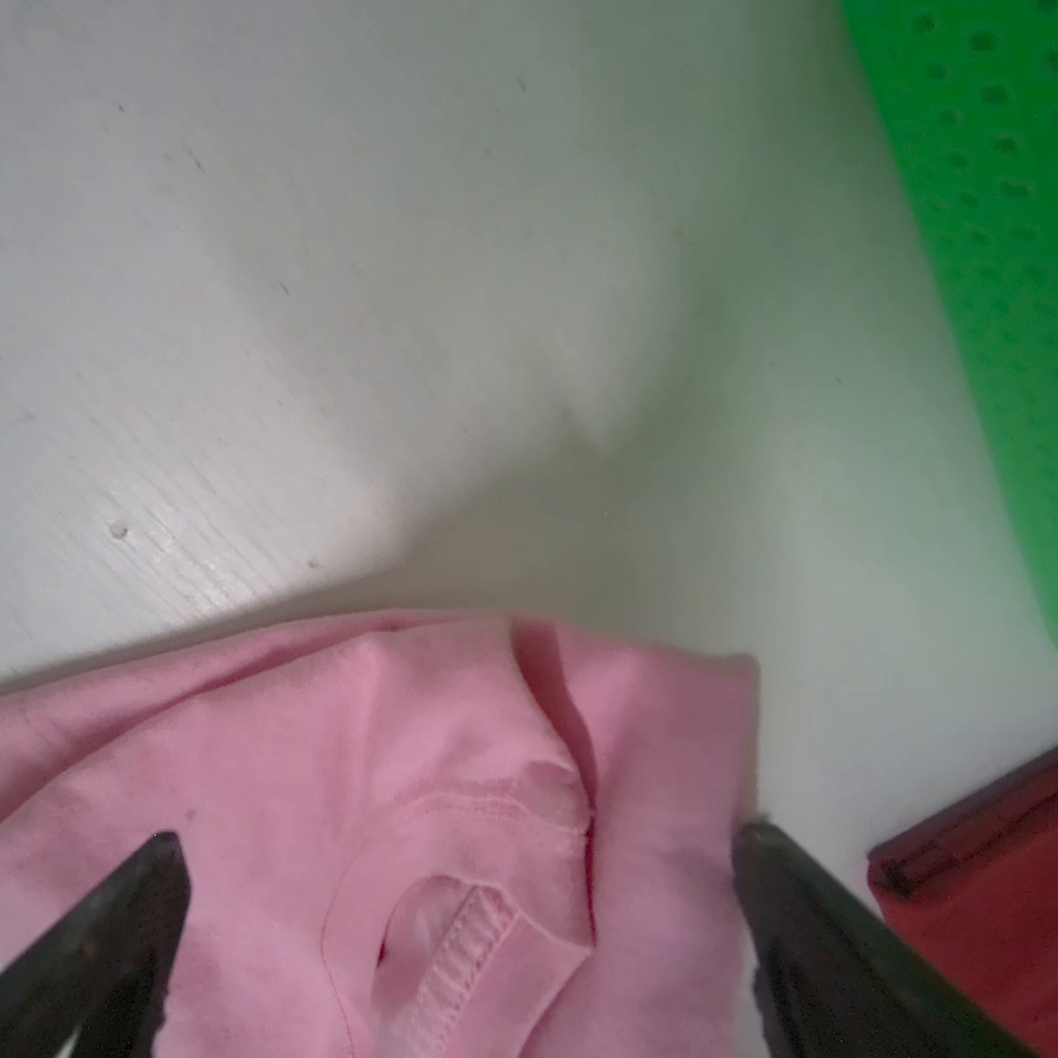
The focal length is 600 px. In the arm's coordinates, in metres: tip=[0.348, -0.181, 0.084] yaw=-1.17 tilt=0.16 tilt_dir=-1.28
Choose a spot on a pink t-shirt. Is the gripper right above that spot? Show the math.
Pink t-shirt: at (453, 800)
Spot straight below the gripper: (434, 629)
Offset right in the picture ≈ 0.002 m
Offset up in the picture ≈ -0.043 m
Picture right, in the arm's axes = (cos(yaw), sin(yaw)) = (cos(-1.17), sin(-1.17)) = (0.390, -0.921)
Picture up, in the arm's axes = (-sin(yaw), cos(yaw)) = (0.921, 0.390)
Move = offset right × picture right + offset up × picture up = 0.002 × (0.390, -0.921) + (-0.043) × (0.921, 0.390) = (-0.039, -0.019) m
Target = tip + move = (0.348, -0.181) + (-0.039, -0.019) = (0.309, -0.200) m
Length of the move = √((-0.039)² + (-0.019)²) = 0.043 m
Lined up (within 0.02 m)? 0.043 ≥ 0.02, so no
